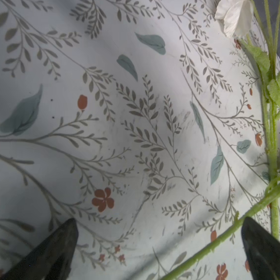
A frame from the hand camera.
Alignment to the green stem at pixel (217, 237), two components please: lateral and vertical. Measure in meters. Right by 0.054 m, down by 0.063 m.
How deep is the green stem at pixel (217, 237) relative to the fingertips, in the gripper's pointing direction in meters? Approx. 0.033 m.
